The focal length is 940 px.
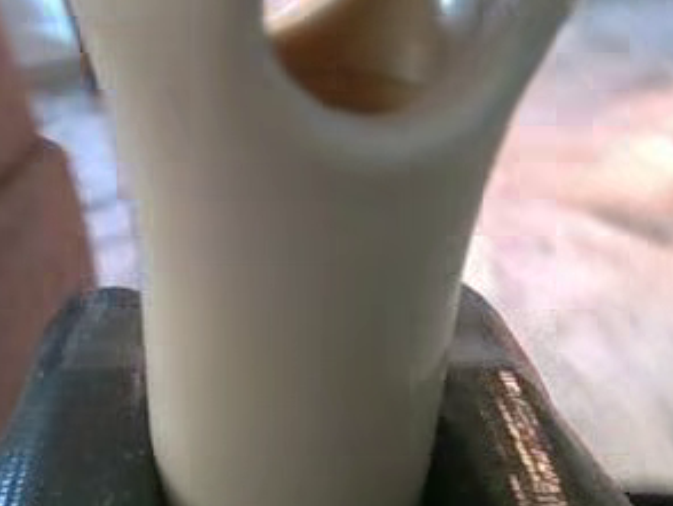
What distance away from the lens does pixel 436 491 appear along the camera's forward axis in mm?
67

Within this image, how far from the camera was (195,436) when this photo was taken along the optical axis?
0.06 m

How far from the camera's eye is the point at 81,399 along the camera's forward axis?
0.07 m

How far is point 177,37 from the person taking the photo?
0.06 m

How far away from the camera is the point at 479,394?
0.07 m

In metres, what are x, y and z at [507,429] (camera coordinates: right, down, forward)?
(0.012, 0.013, 0.068)

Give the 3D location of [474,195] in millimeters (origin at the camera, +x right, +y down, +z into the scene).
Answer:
(9, -4, 61)

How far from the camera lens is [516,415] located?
0.07 metres

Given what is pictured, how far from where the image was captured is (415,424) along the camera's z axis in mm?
63

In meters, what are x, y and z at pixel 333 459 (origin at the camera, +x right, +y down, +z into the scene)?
(0.000, 0.013, 0.061)

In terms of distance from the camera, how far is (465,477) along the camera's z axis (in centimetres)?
6.6

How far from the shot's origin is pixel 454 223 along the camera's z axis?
0.06 metres
